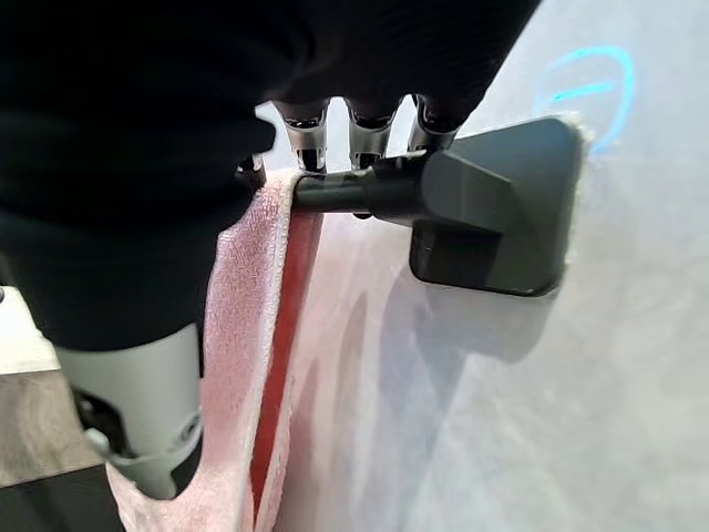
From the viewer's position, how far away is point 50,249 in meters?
0.051

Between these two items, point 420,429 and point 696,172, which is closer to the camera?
point 696,172

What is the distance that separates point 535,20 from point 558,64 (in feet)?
0.123

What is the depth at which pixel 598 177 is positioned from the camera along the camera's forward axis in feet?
0.569

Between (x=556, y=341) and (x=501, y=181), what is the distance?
0.089 metres

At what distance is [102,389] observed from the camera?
66 millimetres

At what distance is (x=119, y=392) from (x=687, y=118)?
234 mm

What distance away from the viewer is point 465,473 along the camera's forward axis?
7.95 inches

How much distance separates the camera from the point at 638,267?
0.522 ft

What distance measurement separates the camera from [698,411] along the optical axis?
141mm

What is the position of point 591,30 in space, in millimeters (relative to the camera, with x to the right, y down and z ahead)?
(135, -134, 182)

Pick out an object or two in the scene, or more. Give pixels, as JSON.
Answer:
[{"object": "grey wall", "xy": [531, 410]}, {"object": "dark towel bar", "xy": [342, 191]}, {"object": "pink towel", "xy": [249, 365]}]

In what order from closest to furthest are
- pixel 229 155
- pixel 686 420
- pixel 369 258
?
pixel 229 155 → pixel 686 420 → pixel 369 258

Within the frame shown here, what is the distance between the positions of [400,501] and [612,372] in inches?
5.63

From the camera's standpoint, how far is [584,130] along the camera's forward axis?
0.589ft

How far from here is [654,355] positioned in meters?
0.153

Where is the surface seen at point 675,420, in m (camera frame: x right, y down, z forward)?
(0.144, 0.058, 0.146)

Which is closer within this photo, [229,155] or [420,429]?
[229,155]
